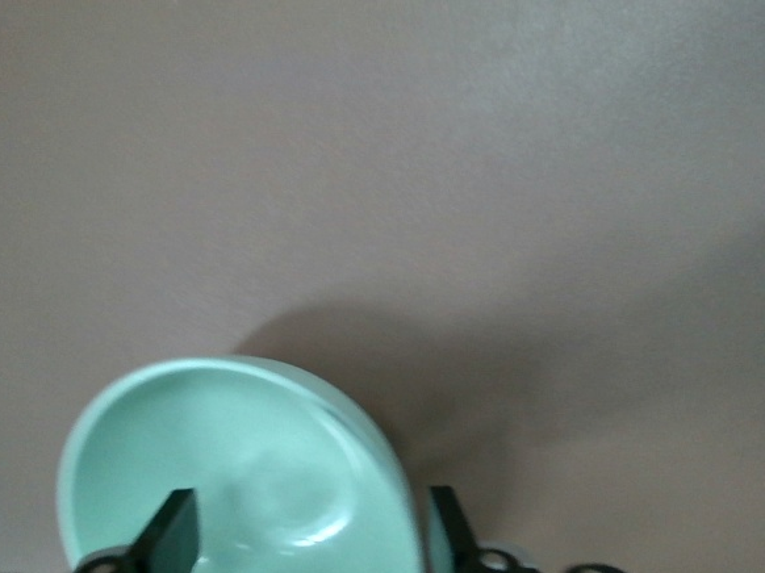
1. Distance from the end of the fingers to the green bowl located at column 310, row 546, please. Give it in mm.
Approximately 53mm.
